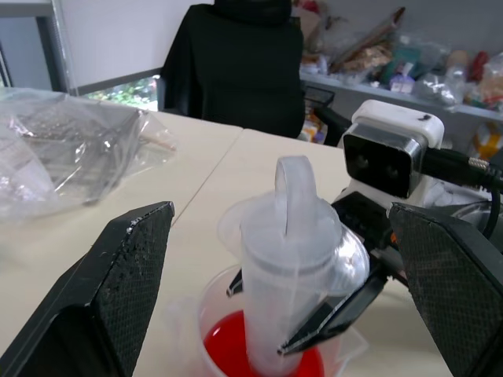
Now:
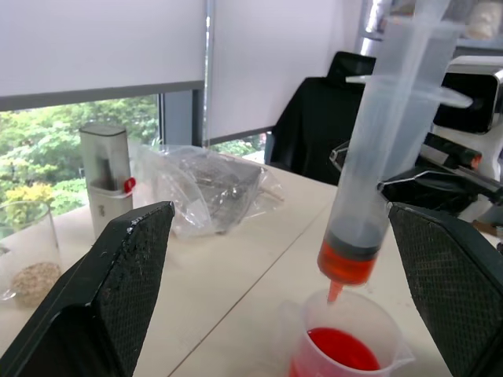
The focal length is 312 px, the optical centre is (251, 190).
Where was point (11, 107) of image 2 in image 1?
out of view
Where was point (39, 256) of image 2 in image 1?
out of view
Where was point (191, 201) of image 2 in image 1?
[17, 167]
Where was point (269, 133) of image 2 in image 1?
[158, 76]
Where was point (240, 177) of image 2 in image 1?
[106, 125]
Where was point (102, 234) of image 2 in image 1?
on the gripper
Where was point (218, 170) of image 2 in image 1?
[73, 117]
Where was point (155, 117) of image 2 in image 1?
out of view
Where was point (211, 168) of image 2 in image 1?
[60, 116]
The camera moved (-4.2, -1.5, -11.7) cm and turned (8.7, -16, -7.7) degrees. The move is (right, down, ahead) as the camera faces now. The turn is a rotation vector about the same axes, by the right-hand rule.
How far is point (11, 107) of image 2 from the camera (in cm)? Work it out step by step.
In image 1: out of view, so can't triangulate
Estimated depth ≈ 63.4 cm
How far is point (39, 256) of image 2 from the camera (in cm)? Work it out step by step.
In image 1: out of view, so can't triangulate
Estimated depth ≈ 36.0 cm
